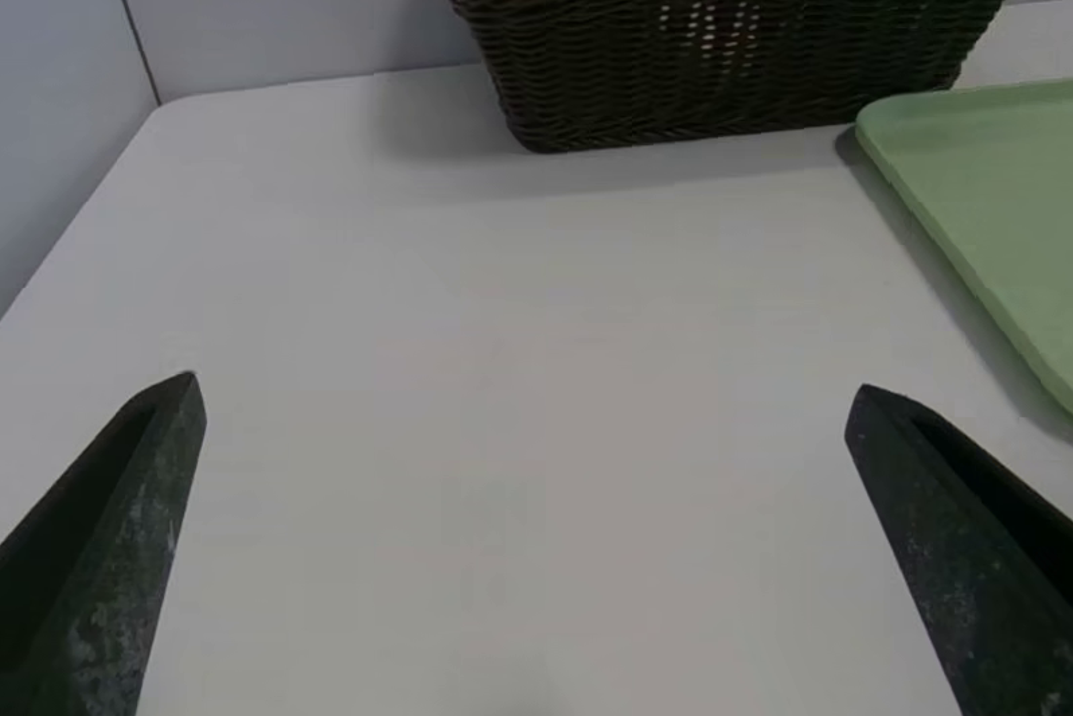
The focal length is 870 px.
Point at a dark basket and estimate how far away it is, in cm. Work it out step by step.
Pixel: (728, 53)
Opposite edges: (479, 48), (971, 48)
Span in the image = 971 - 479 = 492 px
Actual span: about 24.8 cm
Depth = focal length * actual span / span in the image = 870 * 24.8 / 492 = 43.9 cm
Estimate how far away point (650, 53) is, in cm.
42.3
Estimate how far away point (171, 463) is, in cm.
10.9
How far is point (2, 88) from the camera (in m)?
0.462
